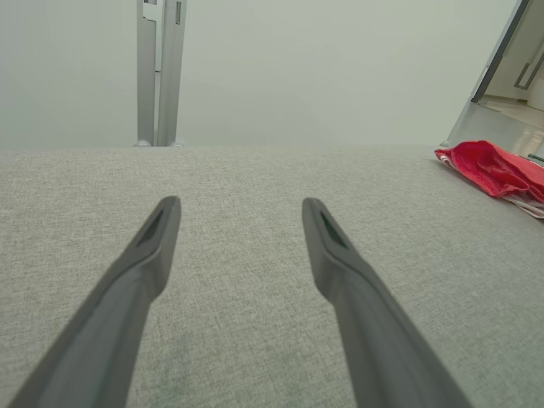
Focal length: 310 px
**The metal post near (161,61) and the garment near (518,176): which is further from the camera?**
The metal post.

**Roughly how far is the metal post near (161,61) from the garment near (518,176) in the actual scene?**
Somewhere around 561 millimeters.

**I want the one farther from the camera, the point at (189,367) or the point at (506,117).**
It's the point at (506,117).

**Please tell me the depth of the point at (13,267) as seen from the camera.**
The camera is 141 millimeters from the point at (13,267).

**camera to the point at (401,45) longer than camera to the point at (468,363)?**
yes

